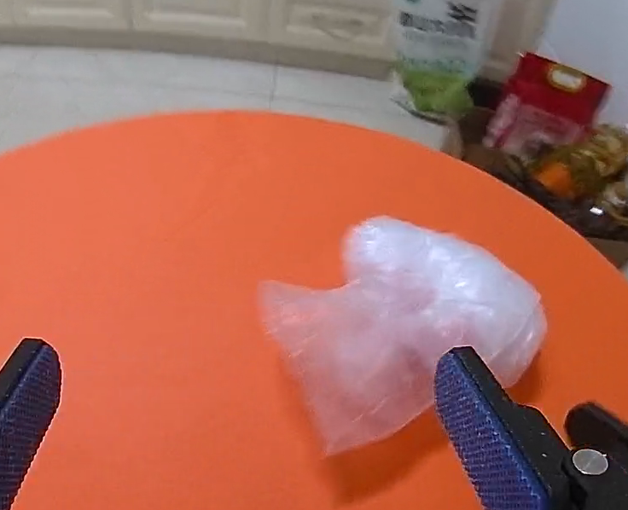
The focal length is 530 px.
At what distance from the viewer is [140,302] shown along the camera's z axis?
31.8 cm

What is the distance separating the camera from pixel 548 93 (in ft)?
3.74

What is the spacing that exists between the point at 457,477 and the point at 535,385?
84mm

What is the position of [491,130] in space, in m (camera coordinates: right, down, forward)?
(0.444, -0.295, 1.269)

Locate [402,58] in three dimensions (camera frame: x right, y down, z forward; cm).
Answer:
(25.1, -52.8, 140.7)

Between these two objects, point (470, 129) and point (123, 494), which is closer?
point (123, 494)

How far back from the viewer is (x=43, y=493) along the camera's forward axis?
0.24 metres

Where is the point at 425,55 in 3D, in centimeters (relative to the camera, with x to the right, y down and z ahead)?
(31.3, -53.0, 138.8)

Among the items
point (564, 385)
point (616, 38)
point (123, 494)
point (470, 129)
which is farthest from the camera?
point (470, 129)

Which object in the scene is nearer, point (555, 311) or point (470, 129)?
point (555, 311)

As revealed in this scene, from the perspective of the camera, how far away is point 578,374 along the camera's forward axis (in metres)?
0.34

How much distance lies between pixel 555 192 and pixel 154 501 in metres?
1.06

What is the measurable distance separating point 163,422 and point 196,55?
1538mm

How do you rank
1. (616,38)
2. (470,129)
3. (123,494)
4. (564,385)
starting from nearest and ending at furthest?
1. (123,494)
2. (564,385)
3. (616,38)
4. (470,129)

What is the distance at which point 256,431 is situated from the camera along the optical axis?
0.929ft

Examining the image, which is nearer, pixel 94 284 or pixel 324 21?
pixel 94 284

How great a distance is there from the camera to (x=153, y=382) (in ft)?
0.95

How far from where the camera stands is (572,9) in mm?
1249

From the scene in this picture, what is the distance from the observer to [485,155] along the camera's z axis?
49.19 inches

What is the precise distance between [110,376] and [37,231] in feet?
0.40

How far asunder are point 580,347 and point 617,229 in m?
0.79

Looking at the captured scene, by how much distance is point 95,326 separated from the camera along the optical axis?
302 mm

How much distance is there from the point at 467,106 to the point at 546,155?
376 mm
